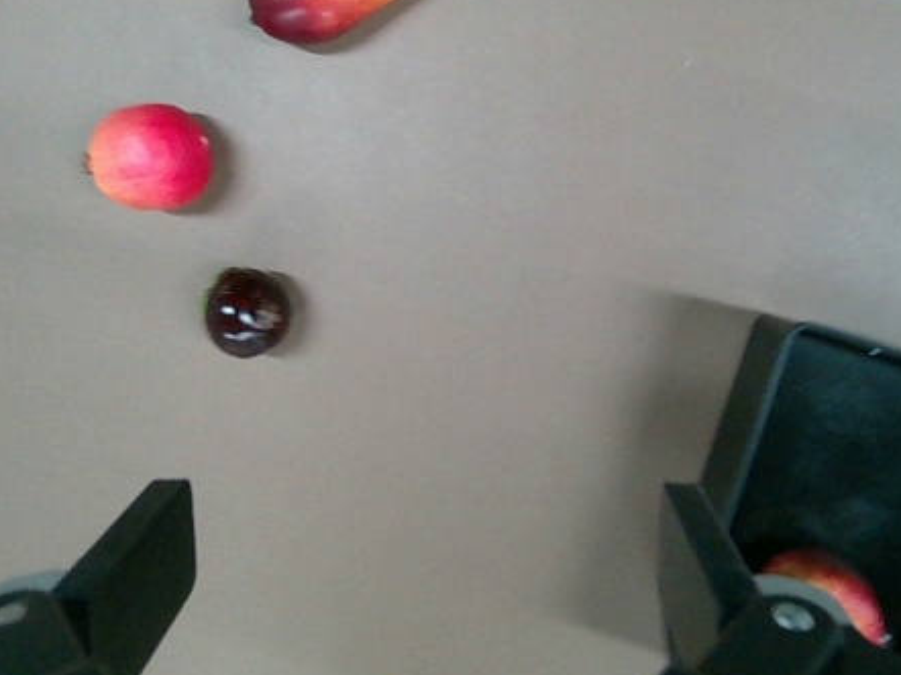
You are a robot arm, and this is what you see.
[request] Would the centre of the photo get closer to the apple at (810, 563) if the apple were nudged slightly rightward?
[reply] no
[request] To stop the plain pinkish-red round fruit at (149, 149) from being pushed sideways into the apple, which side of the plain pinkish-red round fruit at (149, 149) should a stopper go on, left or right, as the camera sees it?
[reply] right
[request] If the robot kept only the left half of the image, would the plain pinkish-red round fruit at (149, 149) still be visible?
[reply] yes
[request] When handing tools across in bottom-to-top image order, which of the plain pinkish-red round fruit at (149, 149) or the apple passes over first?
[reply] the apple
